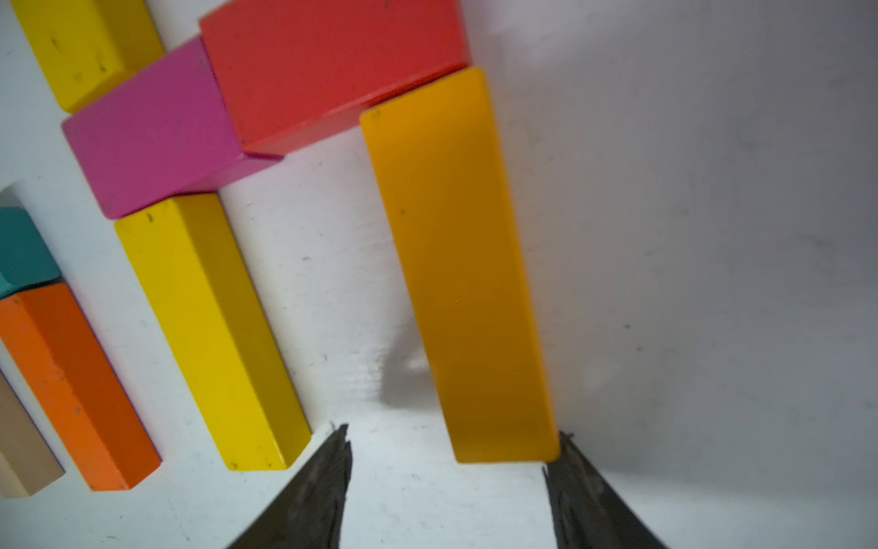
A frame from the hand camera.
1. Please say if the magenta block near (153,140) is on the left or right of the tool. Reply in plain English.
Horizontally, the magenta block near (153,140) is offset from the gripper to the left.
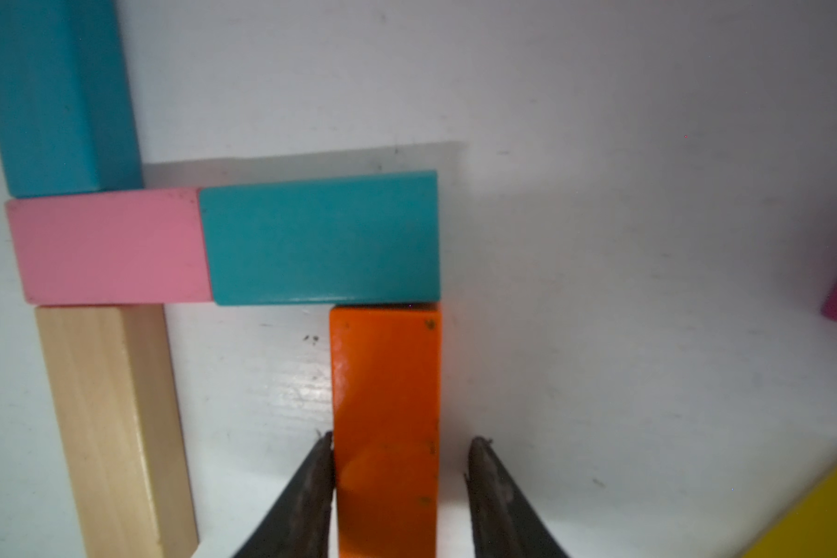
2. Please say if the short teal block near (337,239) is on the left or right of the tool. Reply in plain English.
Horizontally, the short teal block near (337,239) is offset from the gripper to the left.
